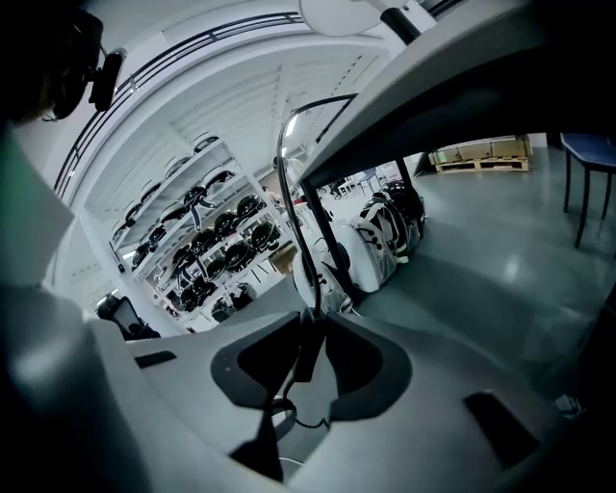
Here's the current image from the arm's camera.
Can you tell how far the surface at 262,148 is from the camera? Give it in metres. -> 4.153 metres
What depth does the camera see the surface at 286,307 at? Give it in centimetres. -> 116.0 centimetres
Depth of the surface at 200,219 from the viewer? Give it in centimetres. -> 117.3 centimetres
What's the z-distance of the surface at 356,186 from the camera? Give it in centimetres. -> 435.1 centimetres
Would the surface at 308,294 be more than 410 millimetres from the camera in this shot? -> Yes
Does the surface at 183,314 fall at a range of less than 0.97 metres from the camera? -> No
